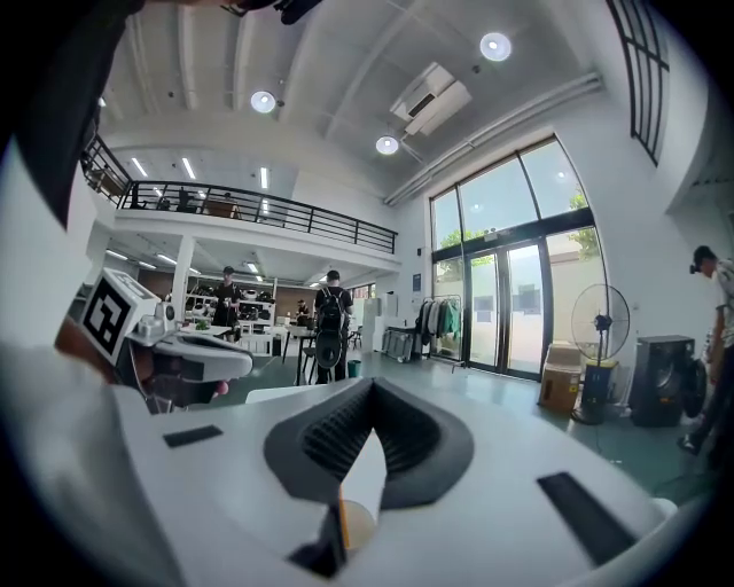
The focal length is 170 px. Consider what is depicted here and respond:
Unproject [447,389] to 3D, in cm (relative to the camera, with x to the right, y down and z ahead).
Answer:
(121.2, 157.0, 244.5)

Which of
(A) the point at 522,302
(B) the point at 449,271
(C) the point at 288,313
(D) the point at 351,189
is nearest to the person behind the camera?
(A) the point at 522,302

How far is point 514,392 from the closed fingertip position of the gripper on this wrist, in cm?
325.4

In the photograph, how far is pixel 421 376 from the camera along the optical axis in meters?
3.066

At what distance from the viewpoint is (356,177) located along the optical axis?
5.133 m

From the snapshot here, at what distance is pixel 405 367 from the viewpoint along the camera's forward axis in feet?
11.931

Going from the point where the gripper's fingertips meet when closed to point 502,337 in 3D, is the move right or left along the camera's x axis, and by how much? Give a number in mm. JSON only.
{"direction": "right", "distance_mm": 2575}

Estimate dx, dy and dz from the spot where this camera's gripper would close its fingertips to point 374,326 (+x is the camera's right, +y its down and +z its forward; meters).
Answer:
(0.073, 1.035, 5.279)

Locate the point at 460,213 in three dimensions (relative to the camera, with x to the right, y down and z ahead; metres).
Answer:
(2.258, -2.001, 3.952)

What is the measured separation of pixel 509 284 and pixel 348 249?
12.501ft

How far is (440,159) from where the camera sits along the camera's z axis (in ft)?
11.886

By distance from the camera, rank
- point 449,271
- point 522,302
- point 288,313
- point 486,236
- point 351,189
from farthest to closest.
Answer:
1. point 288,313
2. point 351,189
3. point 449,271
4. point 486,236
5. point 522,302

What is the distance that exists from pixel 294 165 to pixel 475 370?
7.324 m

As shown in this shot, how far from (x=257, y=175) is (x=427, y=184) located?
6.186m

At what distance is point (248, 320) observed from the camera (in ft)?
11.611

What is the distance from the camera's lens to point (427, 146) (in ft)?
13.273

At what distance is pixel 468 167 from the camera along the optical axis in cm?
343.4

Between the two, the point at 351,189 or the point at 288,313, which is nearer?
the point at 351,189

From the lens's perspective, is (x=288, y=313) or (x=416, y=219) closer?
(x=416, y=219)

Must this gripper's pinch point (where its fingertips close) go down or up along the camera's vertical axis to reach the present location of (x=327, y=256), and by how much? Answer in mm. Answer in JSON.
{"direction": "up", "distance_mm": 944}

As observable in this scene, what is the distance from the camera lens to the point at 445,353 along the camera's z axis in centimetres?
414.0

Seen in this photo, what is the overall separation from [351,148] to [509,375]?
729.1 cm

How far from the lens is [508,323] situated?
282.9cm

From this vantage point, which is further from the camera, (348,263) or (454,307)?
(348,263)

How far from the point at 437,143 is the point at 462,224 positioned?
102.69 inches

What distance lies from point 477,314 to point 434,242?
2.357m

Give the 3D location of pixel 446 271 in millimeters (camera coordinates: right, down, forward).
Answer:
(1930, -535, 4283)
